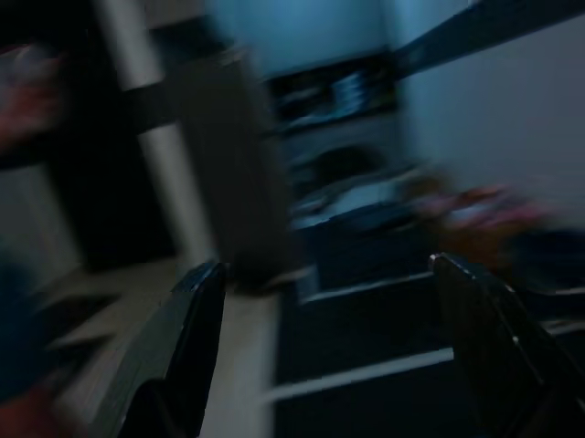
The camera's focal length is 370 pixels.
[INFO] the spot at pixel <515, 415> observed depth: 2.8 in
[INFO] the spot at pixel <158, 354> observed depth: 2.8 in
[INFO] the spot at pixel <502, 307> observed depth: 3.1 in
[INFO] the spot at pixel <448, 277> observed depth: 4.0 in
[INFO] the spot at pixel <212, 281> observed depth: 3.8 in
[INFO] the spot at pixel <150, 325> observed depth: 3.1 in
